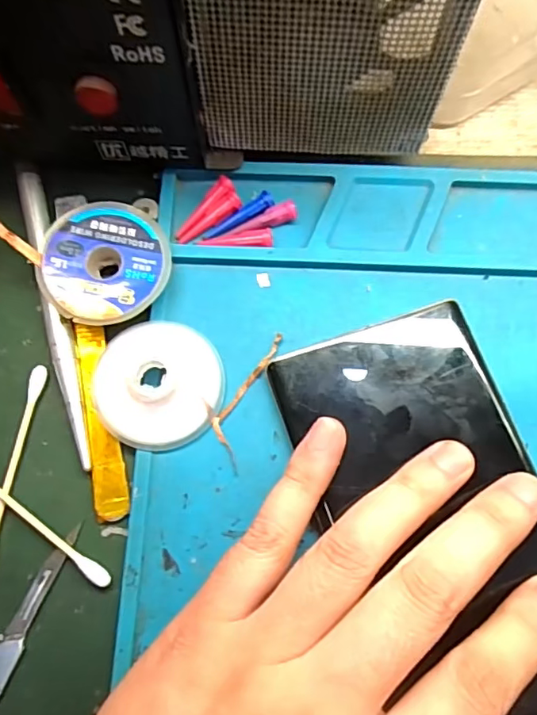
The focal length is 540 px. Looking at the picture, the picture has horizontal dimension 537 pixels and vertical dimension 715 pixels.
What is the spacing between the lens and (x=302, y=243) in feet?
0.664

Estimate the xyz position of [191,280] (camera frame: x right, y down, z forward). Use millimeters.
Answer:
(-28, -28, 201)

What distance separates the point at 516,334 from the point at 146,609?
159mm

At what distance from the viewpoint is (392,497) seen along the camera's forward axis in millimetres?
154

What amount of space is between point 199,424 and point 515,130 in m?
0.174

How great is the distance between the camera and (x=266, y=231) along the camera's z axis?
203 millimetres

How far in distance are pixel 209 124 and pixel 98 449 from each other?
12.1cm

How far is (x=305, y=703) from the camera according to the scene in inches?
4.90

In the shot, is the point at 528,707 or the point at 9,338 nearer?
the point at 528,707

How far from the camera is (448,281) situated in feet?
0.652

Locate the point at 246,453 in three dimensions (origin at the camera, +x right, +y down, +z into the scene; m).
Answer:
(-0.008, 0.033, 0.184)

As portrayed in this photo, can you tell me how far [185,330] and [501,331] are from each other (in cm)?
11.3

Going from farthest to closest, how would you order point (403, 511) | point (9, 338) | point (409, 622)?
point (9, 338) > point (403, 511) > point (409, 622)

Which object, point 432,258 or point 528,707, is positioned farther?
point 432,258

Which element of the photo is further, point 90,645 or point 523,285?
point 523,285

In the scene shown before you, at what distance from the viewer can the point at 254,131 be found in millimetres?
203

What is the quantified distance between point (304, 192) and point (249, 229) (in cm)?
2.6

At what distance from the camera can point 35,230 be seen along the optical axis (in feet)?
0.662

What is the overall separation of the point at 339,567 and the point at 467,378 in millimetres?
80

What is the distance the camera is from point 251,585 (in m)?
0.150

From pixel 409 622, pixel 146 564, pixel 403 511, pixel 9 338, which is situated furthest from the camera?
pixel 9 338

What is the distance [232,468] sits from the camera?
0.598ft

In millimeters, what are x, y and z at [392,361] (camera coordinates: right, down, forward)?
(42, 1, 184)
